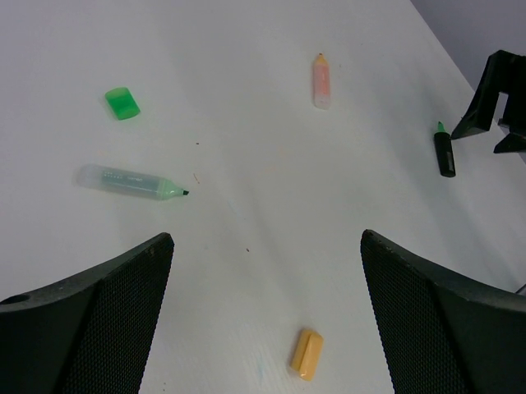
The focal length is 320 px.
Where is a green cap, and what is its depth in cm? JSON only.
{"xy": [119, 98], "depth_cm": 35.3}
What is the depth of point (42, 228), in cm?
29.0
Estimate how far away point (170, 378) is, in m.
0.28
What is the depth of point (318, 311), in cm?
34.8
